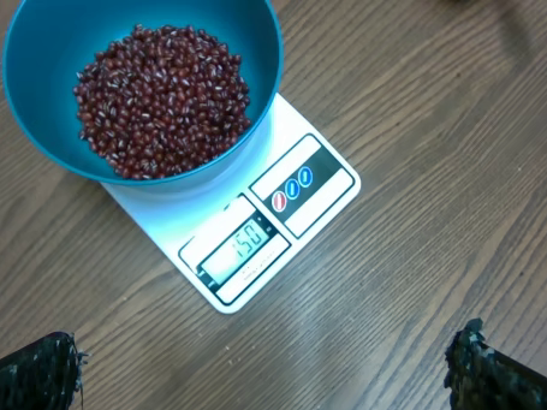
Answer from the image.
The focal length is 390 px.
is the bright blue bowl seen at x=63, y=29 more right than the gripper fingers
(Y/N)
N
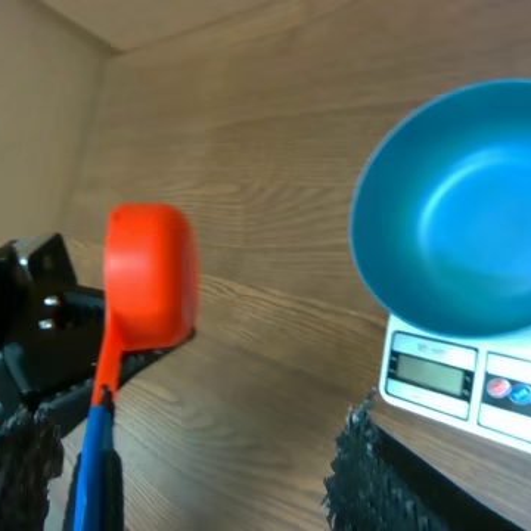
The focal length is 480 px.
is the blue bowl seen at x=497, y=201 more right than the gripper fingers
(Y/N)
Y
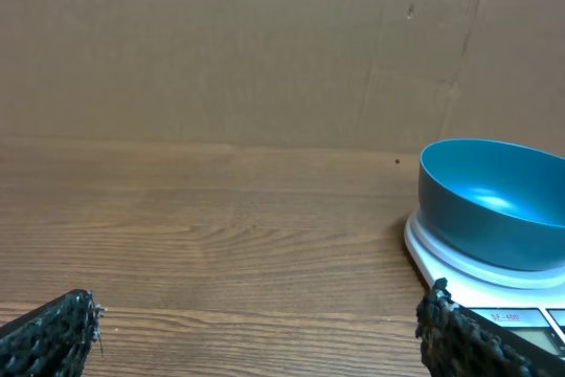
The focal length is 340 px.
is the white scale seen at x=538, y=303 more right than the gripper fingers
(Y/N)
Y
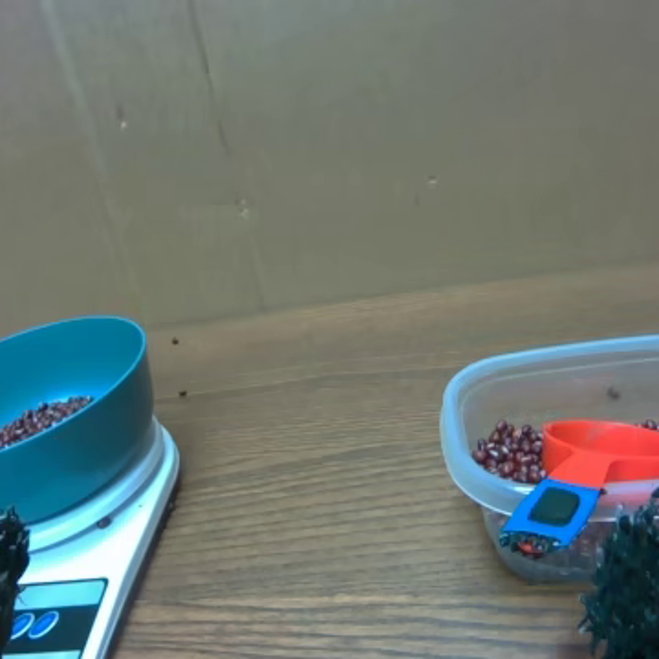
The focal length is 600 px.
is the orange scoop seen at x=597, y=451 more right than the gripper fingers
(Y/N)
Y
